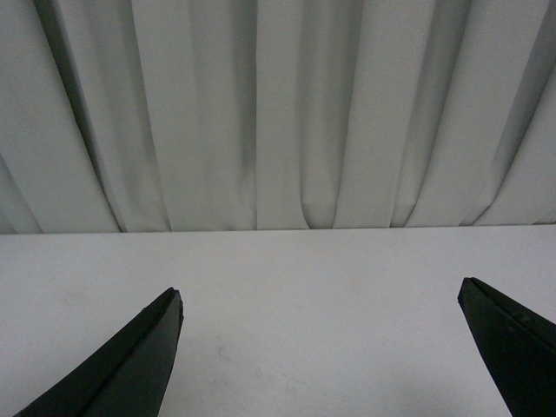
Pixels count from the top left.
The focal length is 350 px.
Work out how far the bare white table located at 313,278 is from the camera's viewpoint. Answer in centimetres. approximately 48.8 cm
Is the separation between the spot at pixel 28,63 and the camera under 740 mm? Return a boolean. true
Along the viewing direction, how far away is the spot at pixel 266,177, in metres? approximately 0.497 m
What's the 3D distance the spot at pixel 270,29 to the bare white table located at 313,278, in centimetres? approximately 31.9 cm
